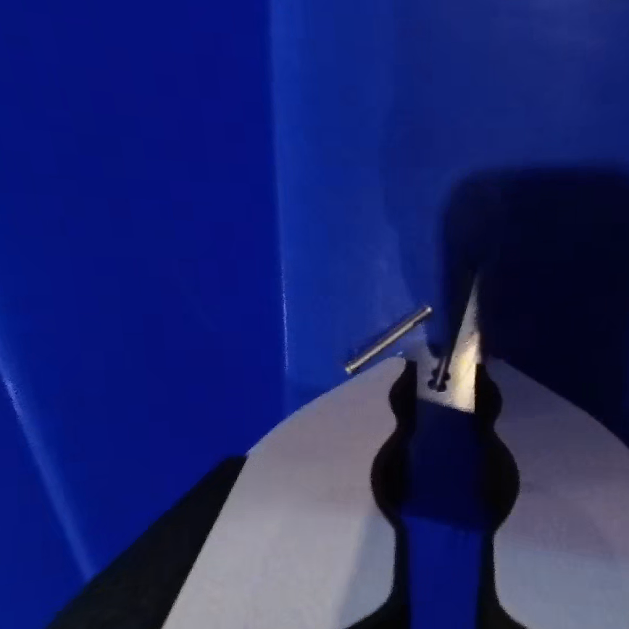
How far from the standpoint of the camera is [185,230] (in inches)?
4.90

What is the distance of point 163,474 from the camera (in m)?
0.135

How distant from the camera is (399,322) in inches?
6.10

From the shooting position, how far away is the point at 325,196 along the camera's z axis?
0.486 feet

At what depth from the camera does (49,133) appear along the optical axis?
95 mm

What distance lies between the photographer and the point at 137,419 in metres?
0.123

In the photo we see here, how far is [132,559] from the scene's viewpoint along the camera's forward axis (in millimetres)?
79

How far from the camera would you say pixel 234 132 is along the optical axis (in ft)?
0.432

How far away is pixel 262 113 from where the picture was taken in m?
0.140
